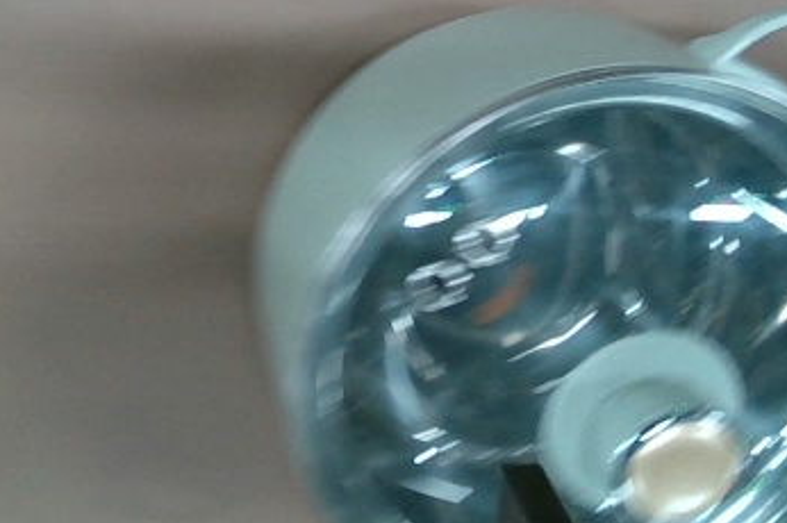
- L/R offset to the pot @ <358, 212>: 3.1 centimetres right
